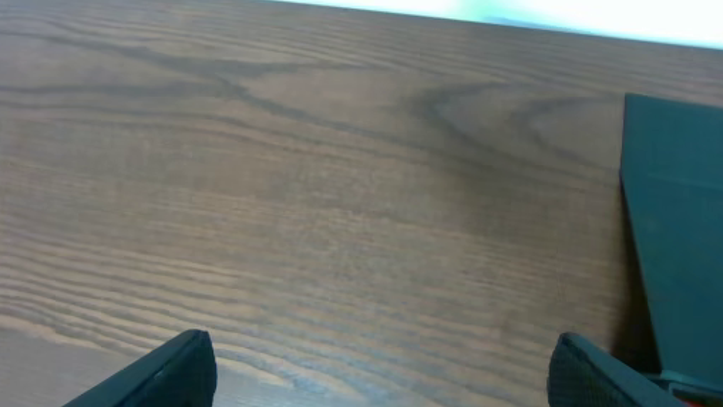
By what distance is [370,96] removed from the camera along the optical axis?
0.428m

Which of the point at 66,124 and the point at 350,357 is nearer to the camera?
the point at 350,357

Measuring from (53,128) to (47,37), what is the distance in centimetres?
11.0

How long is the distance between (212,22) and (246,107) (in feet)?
0.358

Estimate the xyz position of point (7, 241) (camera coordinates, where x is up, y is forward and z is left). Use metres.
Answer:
(-0.033, 0.415, 0.311)

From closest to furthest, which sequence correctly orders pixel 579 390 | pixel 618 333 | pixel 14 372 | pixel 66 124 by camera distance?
1. pixel 579 390
2. pixel 618 333
3. pixel 14 372
4. pixel 66 124

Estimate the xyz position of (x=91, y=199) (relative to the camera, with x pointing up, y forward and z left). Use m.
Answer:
(0.003, 0.420, 0.241)

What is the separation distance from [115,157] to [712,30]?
563mm

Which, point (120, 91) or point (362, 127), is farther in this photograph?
point (120, 91)

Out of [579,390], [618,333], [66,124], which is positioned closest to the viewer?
[579,390]

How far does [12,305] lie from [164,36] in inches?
11.07

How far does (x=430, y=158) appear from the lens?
40.3 centimetres

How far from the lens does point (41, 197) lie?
0.426 m

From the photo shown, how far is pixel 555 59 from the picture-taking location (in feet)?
1.386

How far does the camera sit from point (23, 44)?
48.1cm

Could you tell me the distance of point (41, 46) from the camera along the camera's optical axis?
0.478 m

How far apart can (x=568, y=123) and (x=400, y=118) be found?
149 mm

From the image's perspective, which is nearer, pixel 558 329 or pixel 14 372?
pixel 558 329

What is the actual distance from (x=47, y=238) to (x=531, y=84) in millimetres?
454

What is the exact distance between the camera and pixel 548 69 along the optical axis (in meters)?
0.420

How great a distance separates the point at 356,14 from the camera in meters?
0.457

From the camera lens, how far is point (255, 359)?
367 mm

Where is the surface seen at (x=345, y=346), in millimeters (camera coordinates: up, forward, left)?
(-111, 363, 12)
